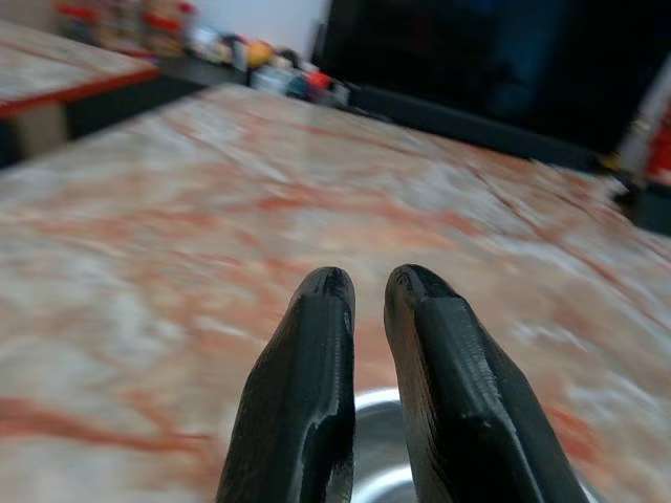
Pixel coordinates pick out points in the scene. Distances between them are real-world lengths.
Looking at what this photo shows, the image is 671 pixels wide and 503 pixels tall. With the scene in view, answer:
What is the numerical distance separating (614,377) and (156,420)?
348 mm

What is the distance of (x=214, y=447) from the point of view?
0.235m

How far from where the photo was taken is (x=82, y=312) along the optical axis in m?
0.294

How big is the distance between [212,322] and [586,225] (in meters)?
0.543

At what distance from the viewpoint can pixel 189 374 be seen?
270 millimetres

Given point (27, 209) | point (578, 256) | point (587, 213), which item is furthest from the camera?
point (587, 213)

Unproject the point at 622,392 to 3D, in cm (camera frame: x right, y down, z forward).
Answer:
(22.7, 11.3, 33.4)

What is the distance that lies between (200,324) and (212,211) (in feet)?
0.535

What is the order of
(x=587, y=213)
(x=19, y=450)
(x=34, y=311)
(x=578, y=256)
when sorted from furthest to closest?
(x=587, y=213), (x=578, y=256), (x=34, y=311), (x=19, y=450)

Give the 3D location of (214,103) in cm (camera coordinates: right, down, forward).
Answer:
(-22.2, -26.6, 76.1)

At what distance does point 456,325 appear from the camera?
0.228 feet

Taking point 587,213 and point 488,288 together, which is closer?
point 488,288

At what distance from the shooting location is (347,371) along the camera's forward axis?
0.210 ft

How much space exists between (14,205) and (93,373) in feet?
0.722

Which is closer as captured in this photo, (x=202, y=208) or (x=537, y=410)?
(x=537, y=410)

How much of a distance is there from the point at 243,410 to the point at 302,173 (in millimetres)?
510

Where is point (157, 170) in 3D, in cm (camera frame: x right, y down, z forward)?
(-20.8, -9.3, 48.9)

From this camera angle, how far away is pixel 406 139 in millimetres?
807

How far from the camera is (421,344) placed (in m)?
0.069

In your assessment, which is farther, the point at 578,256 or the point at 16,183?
the point at 578,256

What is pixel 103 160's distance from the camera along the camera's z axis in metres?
0.484

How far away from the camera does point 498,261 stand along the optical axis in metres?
0.467

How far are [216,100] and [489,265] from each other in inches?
23.26
